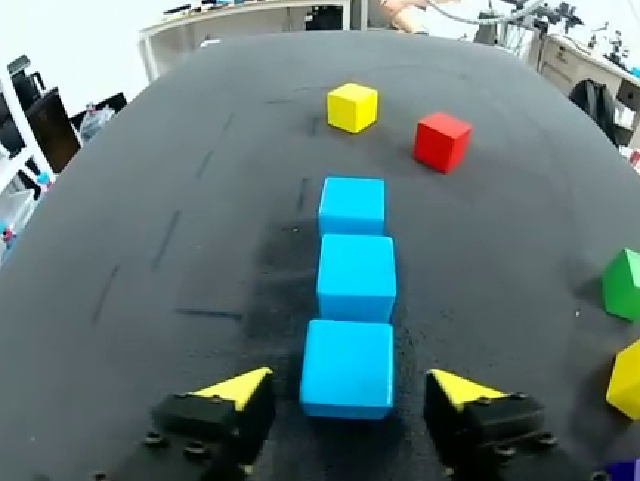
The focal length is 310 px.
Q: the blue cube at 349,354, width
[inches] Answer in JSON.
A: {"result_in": 1.2}
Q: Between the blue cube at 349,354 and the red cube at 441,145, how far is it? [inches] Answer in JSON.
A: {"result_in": 6.3}
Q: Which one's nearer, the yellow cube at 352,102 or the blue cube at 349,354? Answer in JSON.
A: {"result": "blue cube"}
